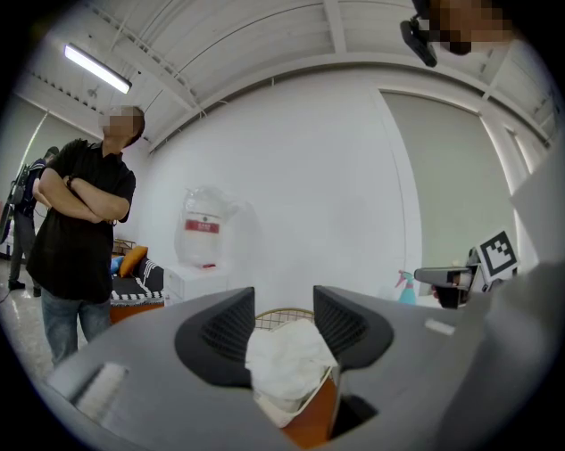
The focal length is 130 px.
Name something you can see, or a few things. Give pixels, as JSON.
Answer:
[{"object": "towels", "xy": [287, 363]}]

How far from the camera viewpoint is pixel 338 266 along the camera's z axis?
22.66 inches

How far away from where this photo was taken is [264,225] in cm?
75.1

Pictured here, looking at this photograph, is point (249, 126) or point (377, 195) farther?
point (249, 126)

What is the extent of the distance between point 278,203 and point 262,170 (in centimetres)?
27.3

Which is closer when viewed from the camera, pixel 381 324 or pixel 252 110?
pixel 381 324

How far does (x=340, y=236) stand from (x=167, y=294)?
96.7 centimetres

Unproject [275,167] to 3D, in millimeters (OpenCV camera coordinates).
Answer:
(-46, -371, 805)

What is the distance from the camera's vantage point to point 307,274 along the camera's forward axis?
0.619 m

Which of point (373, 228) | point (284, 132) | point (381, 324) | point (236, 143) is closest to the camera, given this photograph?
point (381, 324)

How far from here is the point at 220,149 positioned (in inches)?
42.37

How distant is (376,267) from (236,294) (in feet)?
2.105

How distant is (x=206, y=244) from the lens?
2.263 ft

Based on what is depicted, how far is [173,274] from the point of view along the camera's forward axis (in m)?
0.558

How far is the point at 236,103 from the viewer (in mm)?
1220

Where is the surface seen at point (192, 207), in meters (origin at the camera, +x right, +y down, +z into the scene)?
(-0.488, -0.097, 0.644)

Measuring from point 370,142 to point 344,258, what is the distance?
67.9 centimetres

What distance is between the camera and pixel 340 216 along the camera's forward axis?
61.7 cm
